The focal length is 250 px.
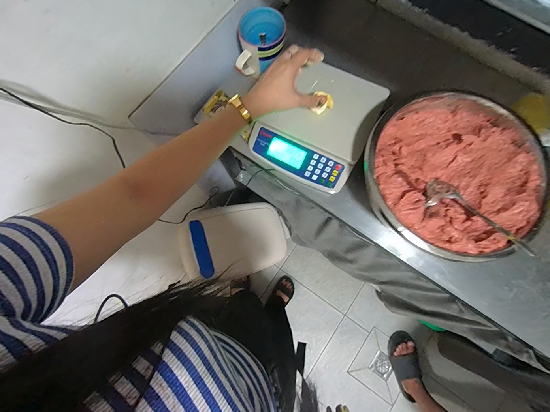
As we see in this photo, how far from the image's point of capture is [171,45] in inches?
16.78

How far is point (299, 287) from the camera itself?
49.28 inches

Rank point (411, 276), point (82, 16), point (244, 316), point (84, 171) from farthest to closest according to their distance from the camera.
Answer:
point (244, 316)
point (411, 276)
point (84, 171)
point (82, 16)

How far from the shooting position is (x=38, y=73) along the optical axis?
0.304 metres

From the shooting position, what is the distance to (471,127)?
1.491ft

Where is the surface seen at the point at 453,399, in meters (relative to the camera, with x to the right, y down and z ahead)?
(0.889, 0.966, 1.229)

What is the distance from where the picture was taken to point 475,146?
0.439m

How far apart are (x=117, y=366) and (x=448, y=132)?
1.897 ft

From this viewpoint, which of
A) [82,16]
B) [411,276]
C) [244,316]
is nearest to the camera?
[82,16]

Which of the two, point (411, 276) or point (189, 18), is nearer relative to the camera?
point (189, 18)

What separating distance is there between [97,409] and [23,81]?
0.371 meters

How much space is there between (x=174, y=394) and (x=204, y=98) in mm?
540

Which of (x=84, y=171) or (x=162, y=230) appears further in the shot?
(x=162, y=230)

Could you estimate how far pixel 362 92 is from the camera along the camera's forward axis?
49.1cm

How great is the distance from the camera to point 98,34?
0.329 m

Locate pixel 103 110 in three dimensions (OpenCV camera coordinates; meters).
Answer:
(-0.277, -0.154, 0.399)

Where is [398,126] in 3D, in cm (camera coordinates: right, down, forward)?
(22.8, -14.7, 45.6)

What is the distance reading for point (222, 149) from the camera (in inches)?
14.77

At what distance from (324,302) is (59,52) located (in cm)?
127.4

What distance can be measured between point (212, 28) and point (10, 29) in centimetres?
31.3

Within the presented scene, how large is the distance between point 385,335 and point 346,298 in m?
0.245

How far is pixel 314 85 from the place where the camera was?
0.496 metres

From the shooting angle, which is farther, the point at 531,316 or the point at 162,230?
the point at 162,230
